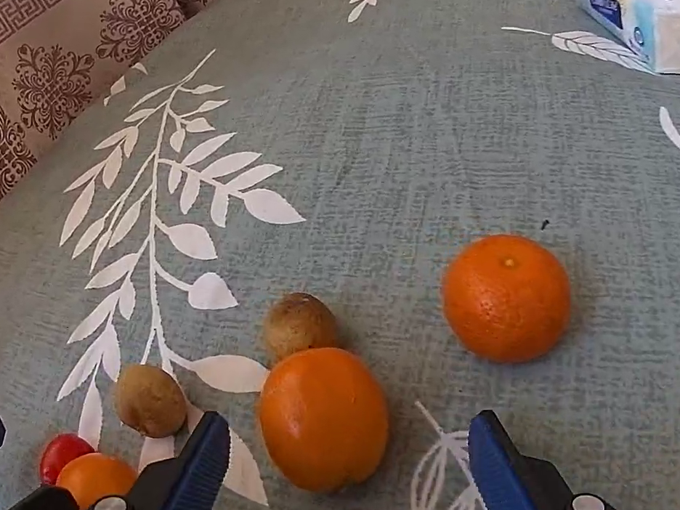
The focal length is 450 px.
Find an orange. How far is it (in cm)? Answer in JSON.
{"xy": [323, 421], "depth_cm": 11.3}
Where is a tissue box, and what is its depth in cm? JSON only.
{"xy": [675, 31], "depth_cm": 16.2}
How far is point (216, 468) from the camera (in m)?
0.105
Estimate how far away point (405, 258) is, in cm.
17.0
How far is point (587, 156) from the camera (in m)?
0.171
